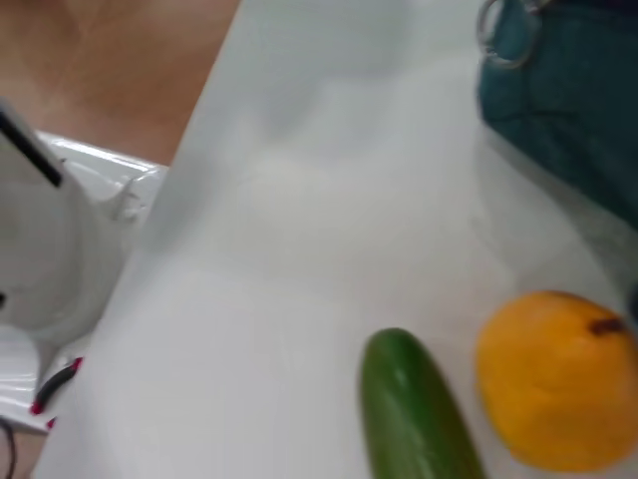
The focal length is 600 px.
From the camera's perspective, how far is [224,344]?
30.6cm

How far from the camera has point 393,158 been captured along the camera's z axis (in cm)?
34.4

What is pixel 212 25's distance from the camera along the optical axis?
52.01 inches

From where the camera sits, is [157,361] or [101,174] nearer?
[157,361]

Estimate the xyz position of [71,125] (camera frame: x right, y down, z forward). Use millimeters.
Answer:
(-516, -236, 1236)

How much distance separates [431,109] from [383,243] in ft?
0.293

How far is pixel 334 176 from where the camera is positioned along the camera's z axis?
13.32 inches

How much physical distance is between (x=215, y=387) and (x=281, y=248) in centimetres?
7.9

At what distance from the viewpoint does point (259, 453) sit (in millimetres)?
290

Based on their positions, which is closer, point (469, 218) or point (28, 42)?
point (469, 218)

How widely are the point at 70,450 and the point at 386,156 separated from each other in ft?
0.726

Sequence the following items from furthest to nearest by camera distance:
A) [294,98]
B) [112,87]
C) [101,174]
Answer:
[112,87] > [101,174] > [294,98]

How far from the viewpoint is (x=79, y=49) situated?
1.293 m

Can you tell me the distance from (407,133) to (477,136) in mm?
40

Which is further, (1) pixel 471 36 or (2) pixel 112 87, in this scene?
(2) pixel 112 87

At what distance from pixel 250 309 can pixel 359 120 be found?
0.127 m

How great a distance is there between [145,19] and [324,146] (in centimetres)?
113.4

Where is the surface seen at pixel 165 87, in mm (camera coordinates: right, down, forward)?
(-334, -323, 1270)

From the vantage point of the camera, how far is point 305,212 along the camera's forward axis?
33.1cm

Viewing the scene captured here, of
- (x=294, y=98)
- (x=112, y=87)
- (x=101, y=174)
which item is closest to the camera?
(x=294, y=98)

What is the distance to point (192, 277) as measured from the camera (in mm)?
316

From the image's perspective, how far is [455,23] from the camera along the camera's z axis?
376 millimetres

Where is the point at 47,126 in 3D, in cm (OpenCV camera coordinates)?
(-56.3, -23.4, 123.3)
